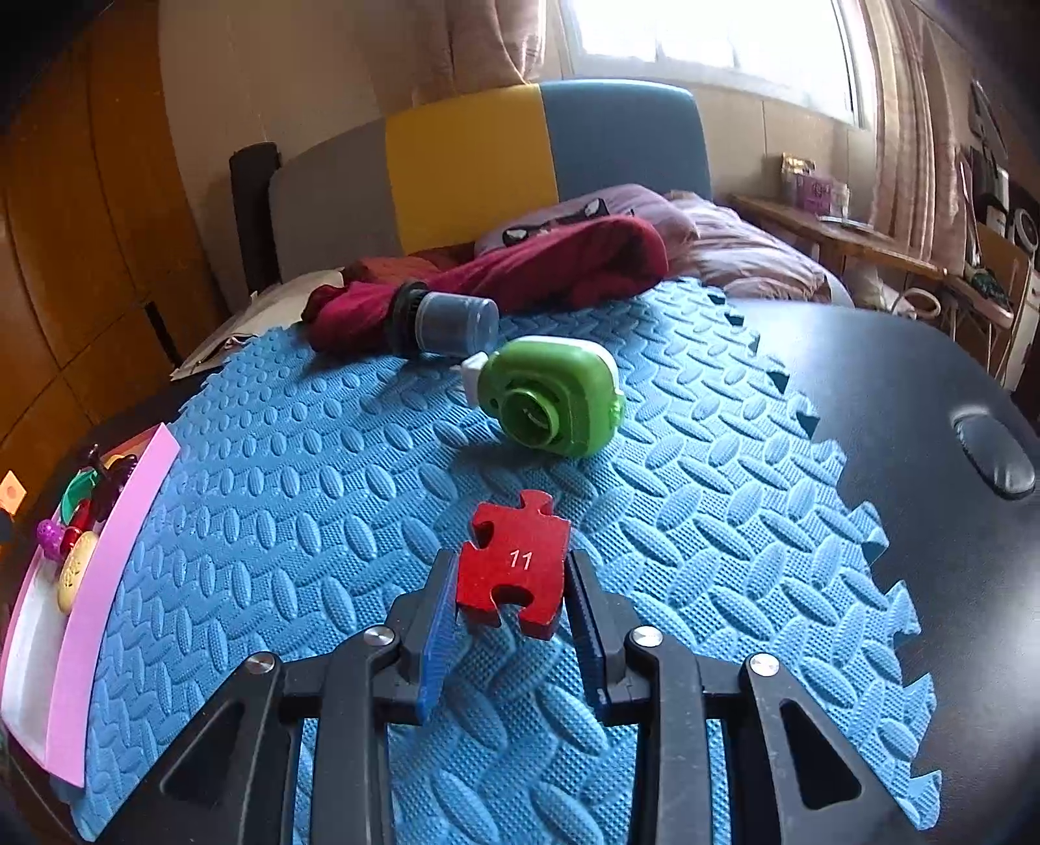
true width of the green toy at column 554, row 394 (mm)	49
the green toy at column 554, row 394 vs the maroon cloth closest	green toy
